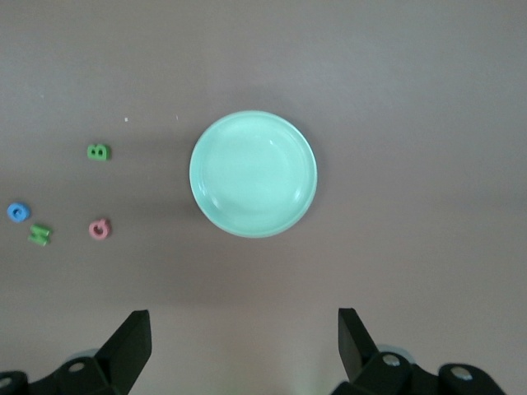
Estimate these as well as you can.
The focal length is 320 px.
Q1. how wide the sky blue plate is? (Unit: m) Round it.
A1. 0.20

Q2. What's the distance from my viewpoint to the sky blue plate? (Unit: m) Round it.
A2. 0.51

